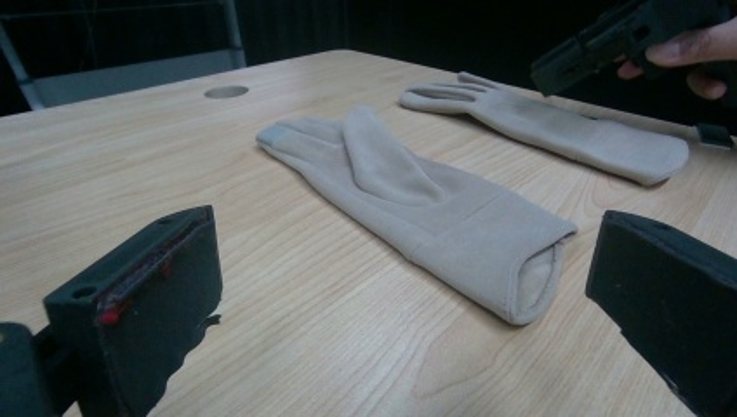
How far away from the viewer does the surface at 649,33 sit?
Approximately 25 cm.
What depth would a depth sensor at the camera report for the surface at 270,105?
Approximately 40 cm.
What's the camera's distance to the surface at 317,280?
Approximately 18 cm.
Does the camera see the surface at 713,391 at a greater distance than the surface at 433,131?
Nope.
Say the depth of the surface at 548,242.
Approximately 20 cm.
